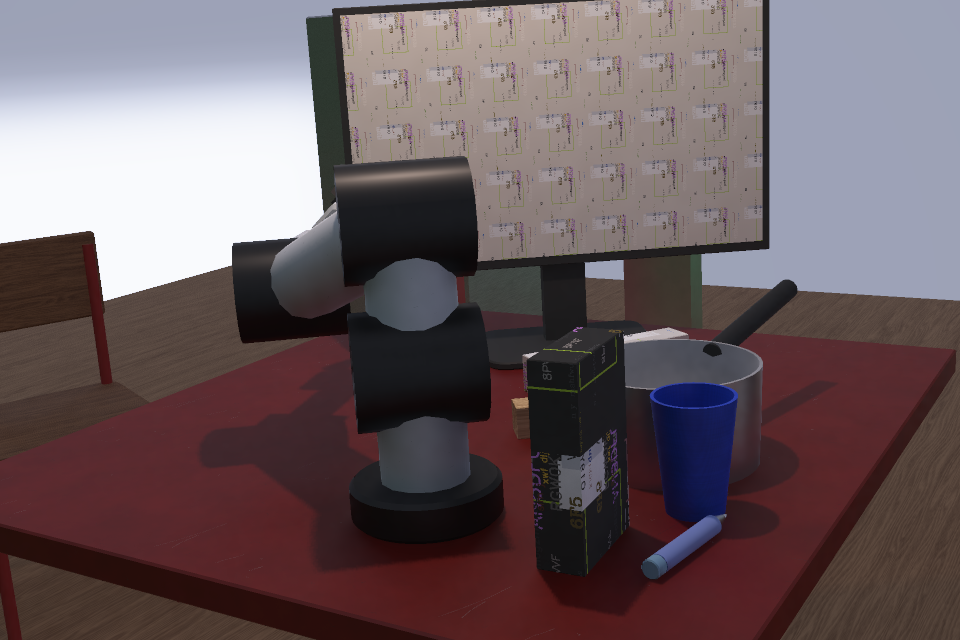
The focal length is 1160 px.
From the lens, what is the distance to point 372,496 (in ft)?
3.167

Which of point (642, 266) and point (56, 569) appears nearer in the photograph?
point (642, 266)

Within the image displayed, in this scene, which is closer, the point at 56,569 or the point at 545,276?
the point at 545,276

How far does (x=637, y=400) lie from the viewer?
1.015 meters

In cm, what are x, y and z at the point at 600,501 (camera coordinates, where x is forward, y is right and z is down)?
(89.6, 9.3, 14.1)

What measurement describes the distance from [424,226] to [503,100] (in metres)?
0.544

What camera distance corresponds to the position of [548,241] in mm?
1476

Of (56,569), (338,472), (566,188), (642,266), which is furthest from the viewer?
(56,569)

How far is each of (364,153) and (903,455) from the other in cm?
247.6

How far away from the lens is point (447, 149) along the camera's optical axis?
143.8 cm

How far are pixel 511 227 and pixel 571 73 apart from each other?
204mm

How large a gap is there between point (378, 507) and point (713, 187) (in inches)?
28.55

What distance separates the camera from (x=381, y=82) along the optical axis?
1.412 m

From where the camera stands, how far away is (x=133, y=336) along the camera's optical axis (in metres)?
5.398

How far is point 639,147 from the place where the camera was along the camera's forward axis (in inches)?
57.36

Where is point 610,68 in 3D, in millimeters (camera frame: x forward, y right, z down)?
(1431, 161, -311)

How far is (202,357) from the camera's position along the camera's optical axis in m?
4.953
